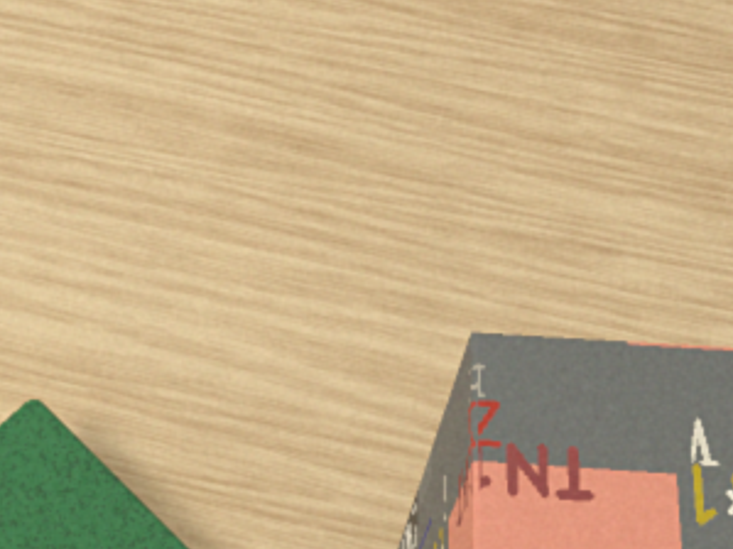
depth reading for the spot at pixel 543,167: 45.8 cm.
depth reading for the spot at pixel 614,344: 25.8 cm.
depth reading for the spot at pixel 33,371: 42.3 cm.
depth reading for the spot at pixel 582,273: 44.6 cm.
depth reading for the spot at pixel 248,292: 43.6 cm.
